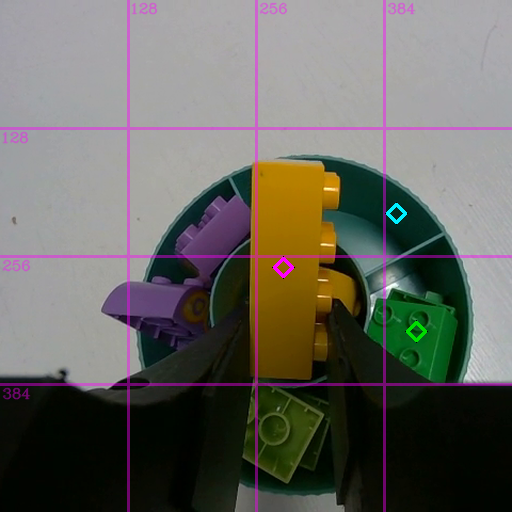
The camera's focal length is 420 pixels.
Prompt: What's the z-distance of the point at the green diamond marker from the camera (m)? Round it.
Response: 0.16

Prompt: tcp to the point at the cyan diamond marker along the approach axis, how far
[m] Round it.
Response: 0.07

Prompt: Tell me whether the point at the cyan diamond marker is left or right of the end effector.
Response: right

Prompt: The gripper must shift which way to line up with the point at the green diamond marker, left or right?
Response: right

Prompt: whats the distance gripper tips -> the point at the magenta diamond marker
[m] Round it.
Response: 0.04

